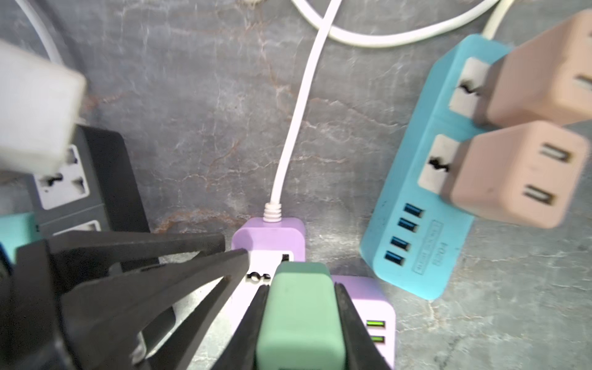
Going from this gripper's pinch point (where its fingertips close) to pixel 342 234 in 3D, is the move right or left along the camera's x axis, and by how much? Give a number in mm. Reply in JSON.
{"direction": "right", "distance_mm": 36}

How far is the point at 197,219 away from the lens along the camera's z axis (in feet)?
0.553

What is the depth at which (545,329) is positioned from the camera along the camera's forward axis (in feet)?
0.533

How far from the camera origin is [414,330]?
0.165 metres

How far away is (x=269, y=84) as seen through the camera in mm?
166

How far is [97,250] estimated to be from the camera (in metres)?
0.097

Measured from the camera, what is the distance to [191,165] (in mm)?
168

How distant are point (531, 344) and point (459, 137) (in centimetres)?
17.0

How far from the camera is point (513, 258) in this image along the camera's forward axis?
0.533 feet

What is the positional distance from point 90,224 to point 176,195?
0.053 m

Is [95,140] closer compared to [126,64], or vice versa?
[95,140]

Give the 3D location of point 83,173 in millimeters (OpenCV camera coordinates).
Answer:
(-145, -3, 140)

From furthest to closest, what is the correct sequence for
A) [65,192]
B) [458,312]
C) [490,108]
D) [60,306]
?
1. [458,312]
2. [65,192]
3. [490,108]
4. [60,306]

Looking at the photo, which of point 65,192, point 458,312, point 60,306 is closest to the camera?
point 60,306

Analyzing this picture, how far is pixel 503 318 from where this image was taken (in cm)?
16.3

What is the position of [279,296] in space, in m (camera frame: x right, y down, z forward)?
(-0.007, 0.040, 0.075)

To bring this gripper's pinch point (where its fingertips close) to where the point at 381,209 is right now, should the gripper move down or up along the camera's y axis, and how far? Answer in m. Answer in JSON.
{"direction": "up", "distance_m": 0.029}

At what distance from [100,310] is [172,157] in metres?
0.122

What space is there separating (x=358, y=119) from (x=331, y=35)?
6.4 centimetres

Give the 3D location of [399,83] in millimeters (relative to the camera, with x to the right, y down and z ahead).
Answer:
(79, -69, 164)

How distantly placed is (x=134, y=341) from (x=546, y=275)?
268mm

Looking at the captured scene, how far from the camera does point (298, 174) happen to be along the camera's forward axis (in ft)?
0.546

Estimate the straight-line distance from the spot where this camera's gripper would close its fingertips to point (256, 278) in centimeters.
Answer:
5.2

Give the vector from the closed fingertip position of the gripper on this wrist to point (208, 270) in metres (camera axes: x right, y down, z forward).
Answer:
(-0.044, -0.007, 0.010)

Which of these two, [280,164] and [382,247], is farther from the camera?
[280,164]

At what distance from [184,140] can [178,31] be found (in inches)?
3.22

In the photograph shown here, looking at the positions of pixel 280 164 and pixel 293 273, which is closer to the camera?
pixel 293 273
